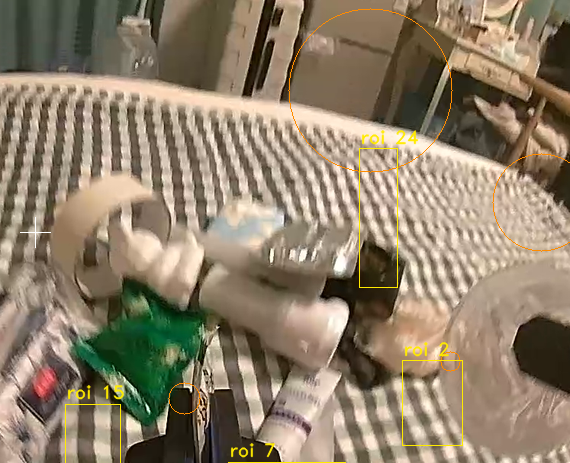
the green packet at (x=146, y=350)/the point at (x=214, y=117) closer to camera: green packet at (x=146, y=350)
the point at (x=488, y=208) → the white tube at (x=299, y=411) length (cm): 43
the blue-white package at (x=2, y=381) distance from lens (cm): 19
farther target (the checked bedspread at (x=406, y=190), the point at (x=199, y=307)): checked bedspread at (x=406, y=190)
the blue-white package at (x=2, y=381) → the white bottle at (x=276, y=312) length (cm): 17
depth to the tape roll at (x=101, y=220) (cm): 25
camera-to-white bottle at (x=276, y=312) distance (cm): 29
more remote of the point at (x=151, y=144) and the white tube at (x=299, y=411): point at (x=151, y=144)
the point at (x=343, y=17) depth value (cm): 168
